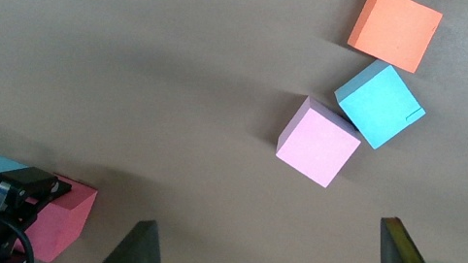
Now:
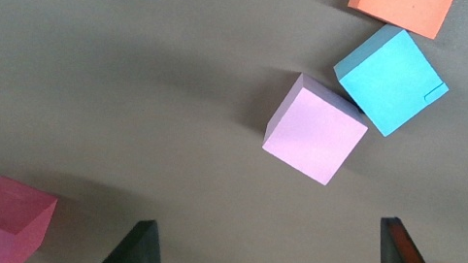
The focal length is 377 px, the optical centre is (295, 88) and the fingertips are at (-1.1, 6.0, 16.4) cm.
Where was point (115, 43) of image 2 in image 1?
[156, 65]
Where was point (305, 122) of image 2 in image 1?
[310, 135]
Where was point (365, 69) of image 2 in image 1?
[359, 94]
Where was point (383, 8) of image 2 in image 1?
[374, 47]
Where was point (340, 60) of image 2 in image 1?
[340, 86]
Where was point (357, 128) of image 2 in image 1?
[352, 142]
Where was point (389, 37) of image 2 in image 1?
[379, 70]
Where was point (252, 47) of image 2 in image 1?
[269, 73]
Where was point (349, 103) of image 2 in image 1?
[346, 121]
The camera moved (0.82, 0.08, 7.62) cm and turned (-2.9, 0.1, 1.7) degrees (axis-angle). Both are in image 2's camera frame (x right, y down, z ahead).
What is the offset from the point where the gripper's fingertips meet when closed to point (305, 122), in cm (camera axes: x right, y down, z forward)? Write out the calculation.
Same point in image 1: (310, 135)
Lens distortion: small
Without the rotation = (310, 135) rotated by (2.9, -0.1, -1.7) degrees = (310, 115)
Parallax in y = 115 - 122 = -7 px, too small to triangulate
Estimated depth ≈ 28.8 cm
Right of the camera = (x - centre x) * depth / focal length = (305 - 295) * 28.8 / 377 = 0.8 cm
Down from the camera = (y - centre y) * depth / focal length = (122 - 88) * 28.8 / 377 = 2.6 cm
From the fingertips = (right, down, depth) - fingertips = (0.8, 2.6, 28.8) - (-1.1, 6.0, 16.4) = (1.9, -3.4, 12.4) cm
Between the fingers? no
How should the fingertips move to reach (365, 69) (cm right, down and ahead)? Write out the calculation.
Same point in image 1: (359, 94)
Lens distortion: small
Without the rotation = (359, 94) rotated by (2.9, -0.1, -1.7) degrees = (358, 73)
Parallax in x = 358 - 365 = -7 px, too small to triangulate
Estimated depth ≈ 28.1 cm
Right of the camera = (x - centre x) * depth / focal length = (365 - 295) * 28.1 / 377 = 5.2 cm
Down from the camera = (y - centre y) * depth / focal length = (69 - 88) * 28.1 / 377 = -1.4 cm
From the fingertips = (right, down, depth) - fingertips = (5.2, -1.4, 28.1) - (-1.1, 6.0, 16.4) = (6.3, -7.4, 11.7) cm
Between the fingers? no
